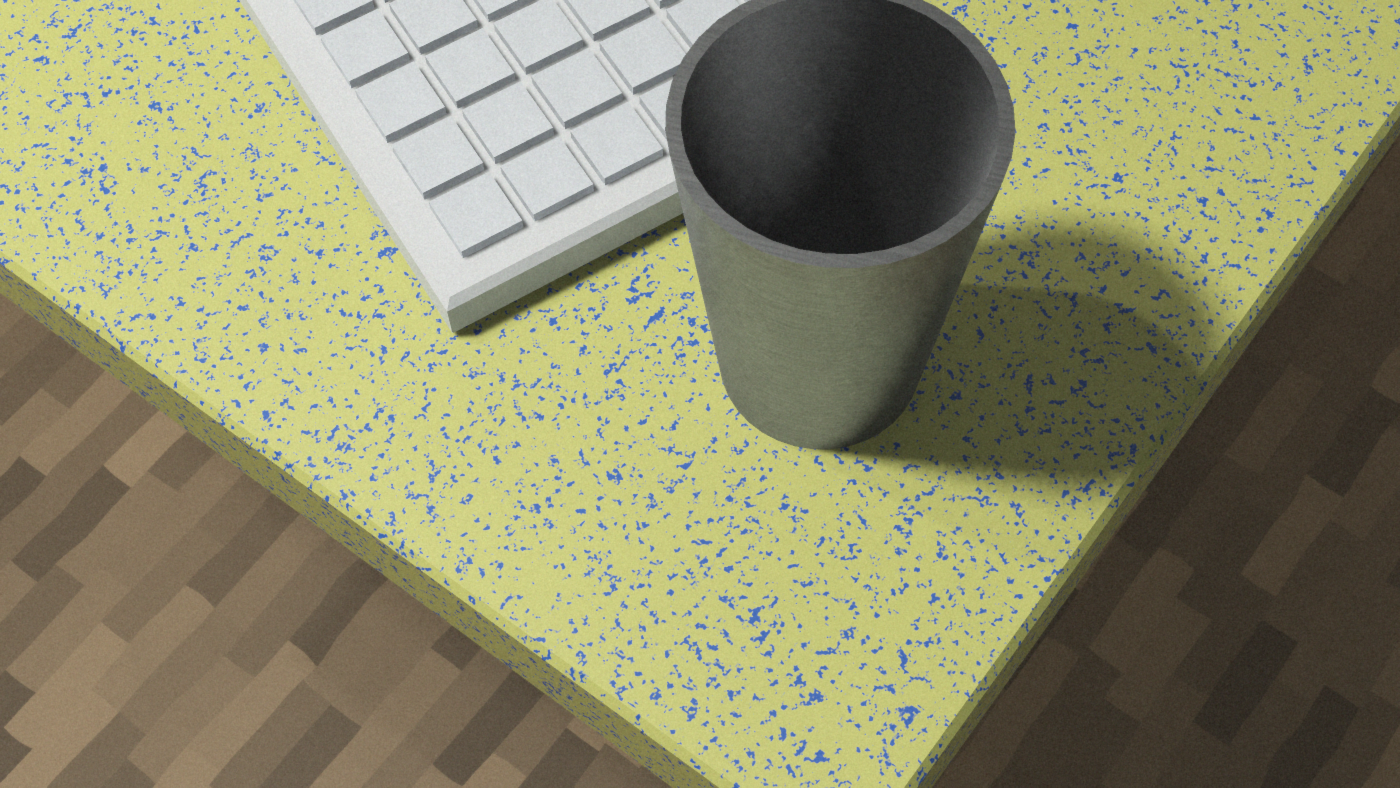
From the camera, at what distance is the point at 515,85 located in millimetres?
479

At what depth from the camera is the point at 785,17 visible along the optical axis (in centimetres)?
39.6

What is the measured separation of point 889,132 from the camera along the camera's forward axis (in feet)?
1.38

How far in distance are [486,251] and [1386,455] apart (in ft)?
2.87

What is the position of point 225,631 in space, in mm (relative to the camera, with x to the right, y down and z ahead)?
(-275, 138, 1156)

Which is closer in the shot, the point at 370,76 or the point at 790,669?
the point at 790,669

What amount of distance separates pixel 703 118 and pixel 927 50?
47 millimetres

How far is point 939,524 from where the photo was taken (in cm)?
44.3

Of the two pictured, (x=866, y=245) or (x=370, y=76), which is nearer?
(x=866, y=245)

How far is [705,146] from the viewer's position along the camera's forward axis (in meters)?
0.40

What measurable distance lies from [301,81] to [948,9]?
16.4 centimetres

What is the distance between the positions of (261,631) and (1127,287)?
2.588 feet

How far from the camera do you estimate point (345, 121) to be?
0.48 metres

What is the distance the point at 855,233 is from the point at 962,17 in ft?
0.29

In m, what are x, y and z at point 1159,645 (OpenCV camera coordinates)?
(0.264, 0.144, 1.145)

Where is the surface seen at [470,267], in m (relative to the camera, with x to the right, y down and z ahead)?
(-0.053, -0.029, 0.459)

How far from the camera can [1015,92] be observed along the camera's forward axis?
0.50m

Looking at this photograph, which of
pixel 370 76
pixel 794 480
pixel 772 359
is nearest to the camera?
pixel 772 359

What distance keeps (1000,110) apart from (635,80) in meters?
0.13

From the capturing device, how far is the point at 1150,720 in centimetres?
112.4

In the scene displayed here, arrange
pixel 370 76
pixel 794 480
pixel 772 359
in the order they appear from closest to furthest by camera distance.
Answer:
pixel 772 359, pixel 794 480, pixel 370 76

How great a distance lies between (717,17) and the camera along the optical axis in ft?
1.60
